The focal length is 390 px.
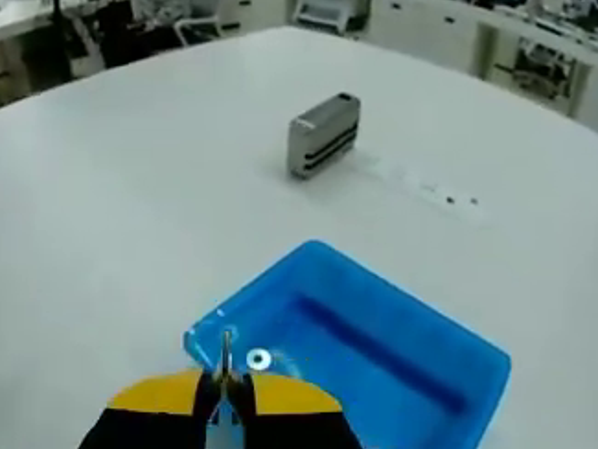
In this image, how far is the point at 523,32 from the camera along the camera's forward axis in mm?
2057

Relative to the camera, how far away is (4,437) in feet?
0.56

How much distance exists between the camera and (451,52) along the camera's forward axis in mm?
2181

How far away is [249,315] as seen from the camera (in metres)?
0.25

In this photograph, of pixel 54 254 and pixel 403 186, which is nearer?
pixel 54 254

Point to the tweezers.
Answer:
[227, 350]

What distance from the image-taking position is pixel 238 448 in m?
0.20

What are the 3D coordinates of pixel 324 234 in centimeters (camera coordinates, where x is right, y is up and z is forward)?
(2.4, -1.0, 36.2)

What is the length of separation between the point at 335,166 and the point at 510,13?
437.8 cm

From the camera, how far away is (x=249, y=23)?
3079 millimetres

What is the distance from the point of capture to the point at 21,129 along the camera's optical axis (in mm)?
467

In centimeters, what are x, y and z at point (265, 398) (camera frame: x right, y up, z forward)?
(-0.7, -4.3, 8.9)

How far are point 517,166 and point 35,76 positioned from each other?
268.4cm

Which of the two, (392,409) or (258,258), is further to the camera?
(258,258)

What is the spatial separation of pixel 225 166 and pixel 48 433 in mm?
328

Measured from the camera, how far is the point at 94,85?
0.61 metres

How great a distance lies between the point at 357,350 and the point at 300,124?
0.758ft

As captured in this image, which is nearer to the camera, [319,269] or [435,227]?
[319,269]

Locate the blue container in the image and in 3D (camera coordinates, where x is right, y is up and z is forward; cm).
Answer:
(403, 405), at (7.4, -12.0, 23.4)
